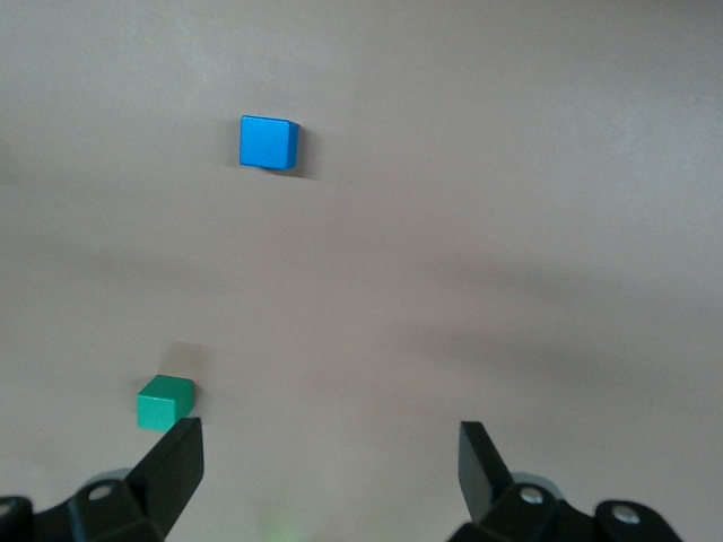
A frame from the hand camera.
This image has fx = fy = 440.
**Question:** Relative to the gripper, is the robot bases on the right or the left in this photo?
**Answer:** left

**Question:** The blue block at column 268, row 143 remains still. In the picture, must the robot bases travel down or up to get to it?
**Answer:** up

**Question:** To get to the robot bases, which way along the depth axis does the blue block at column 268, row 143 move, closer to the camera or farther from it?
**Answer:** closer

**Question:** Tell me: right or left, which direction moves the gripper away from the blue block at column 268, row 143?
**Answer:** right

